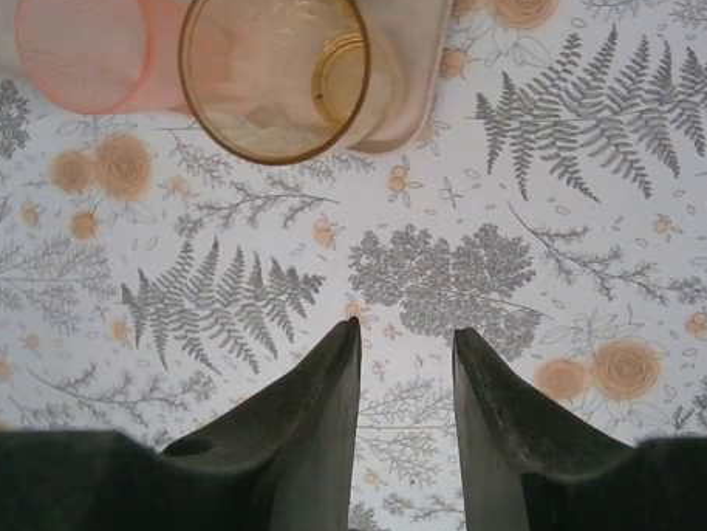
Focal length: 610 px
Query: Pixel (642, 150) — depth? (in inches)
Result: ~13.5 inches
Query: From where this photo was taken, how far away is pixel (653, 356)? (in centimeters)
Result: ~36.4 centimeters
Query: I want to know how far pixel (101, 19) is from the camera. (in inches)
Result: ~12.2 inches
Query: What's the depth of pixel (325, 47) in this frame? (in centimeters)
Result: ~36.4 centimeters
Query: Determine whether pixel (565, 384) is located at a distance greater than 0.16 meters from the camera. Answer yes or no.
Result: Yes
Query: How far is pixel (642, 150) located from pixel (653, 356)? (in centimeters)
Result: ~12.8 centimeters
